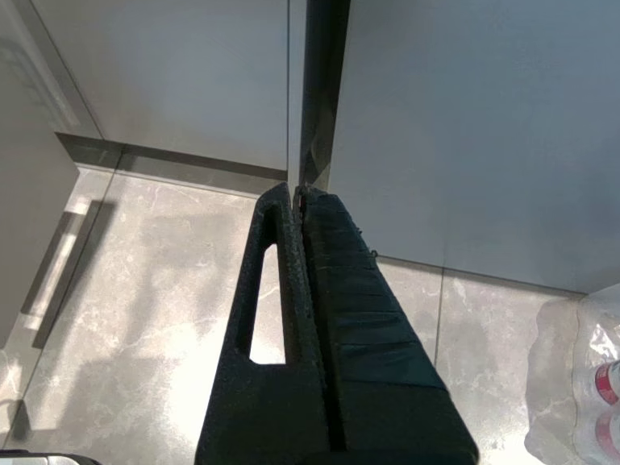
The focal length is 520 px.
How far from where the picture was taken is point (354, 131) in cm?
54.4

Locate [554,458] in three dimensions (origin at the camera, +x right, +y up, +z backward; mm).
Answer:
(332, -310, -726)

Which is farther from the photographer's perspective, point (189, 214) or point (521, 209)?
point (189, 214)

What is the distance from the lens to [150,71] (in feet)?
2.17

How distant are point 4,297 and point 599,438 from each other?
2.802 feet

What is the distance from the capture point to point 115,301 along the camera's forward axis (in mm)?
828

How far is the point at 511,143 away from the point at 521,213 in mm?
142

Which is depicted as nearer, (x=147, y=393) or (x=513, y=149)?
(x=513, y=149)

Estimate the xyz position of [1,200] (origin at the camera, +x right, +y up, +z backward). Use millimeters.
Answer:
(-443, 46, -675)

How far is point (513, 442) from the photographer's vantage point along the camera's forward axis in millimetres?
732

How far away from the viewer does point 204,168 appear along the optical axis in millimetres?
933

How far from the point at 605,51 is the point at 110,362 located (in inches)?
29.54

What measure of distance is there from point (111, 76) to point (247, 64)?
0.749 ft

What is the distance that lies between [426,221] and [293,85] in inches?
9.83

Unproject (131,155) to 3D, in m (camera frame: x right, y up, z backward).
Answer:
(-0.349, 0.149, -0.950)

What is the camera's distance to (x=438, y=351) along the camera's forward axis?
0.79 m

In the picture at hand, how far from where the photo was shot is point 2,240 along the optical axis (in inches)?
27.36

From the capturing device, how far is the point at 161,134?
32.06 inches

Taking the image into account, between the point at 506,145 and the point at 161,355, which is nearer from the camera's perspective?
the point at 506,145

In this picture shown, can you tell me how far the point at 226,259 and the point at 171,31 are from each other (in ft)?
1.31

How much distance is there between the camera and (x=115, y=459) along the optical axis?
0.72m
